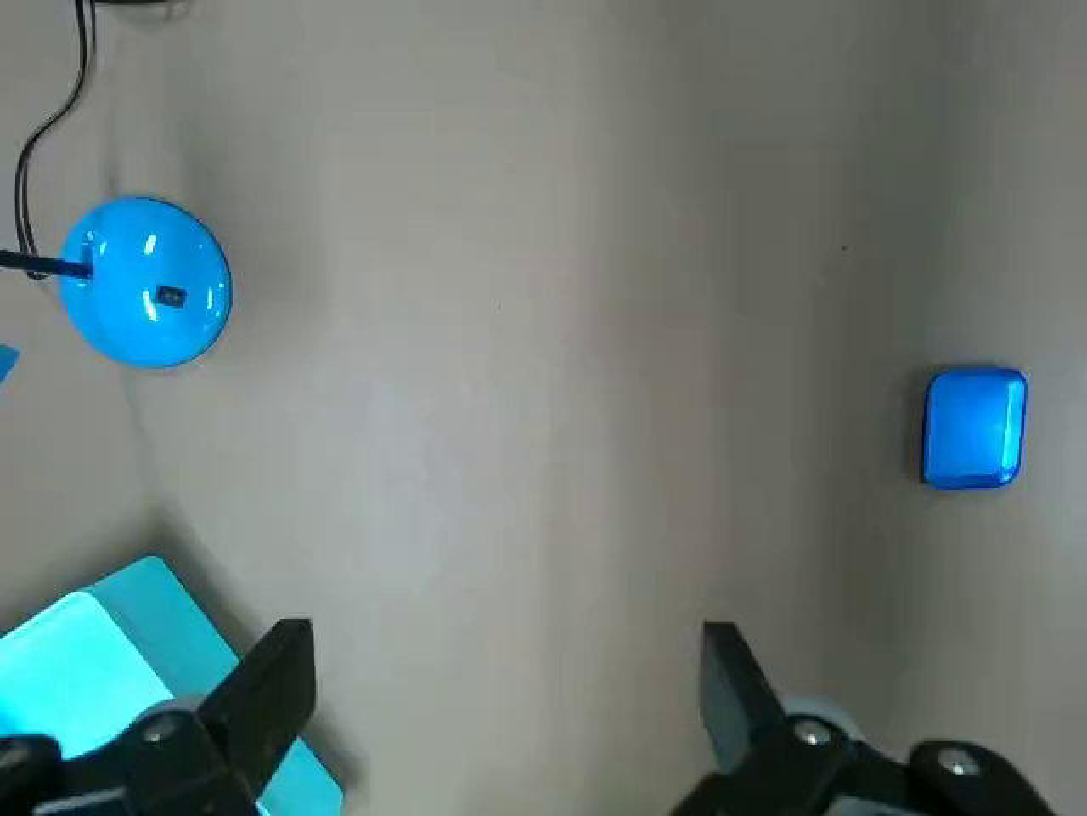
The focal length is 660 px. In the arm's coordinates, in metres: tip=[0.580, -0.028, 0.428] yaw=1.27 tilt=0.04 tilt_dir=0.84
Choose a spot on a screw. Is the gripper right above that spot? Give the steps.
Screw: at (957, 760)
Spot straight below the gripper: (526, 404)
Gap right in the picture ≈ 0.062 m
Gap up in the picture ≈ 0.013 m (as if seen from straight overhead; perspective puts the point's pixel below the landing spot)
Picture right, in the arm's axes = (cos(yaw), sin(yaw)) = (cos(1.27), sin(1.27)) = (0.296, 0.955)
Picture up, in the arm's axes = (-sin(yaw), cos(yaw)) = (-0.955, 0.296)
Move = gap right · picture right + gap up · picture up = 0.062 · (0.296, 0.955) + 0.013 · (-0.955, 0.296) = (0.006, 0.063) m
New position = tip + move = (0.580, -0.028) + (0.006, 0.063) = (0.586, 0.035) m
Length of the move = √(0.006² + 0.063²) = 0.063 m
Lined up (within 0.02 m)? 0.063 ≥ 0.02, so no
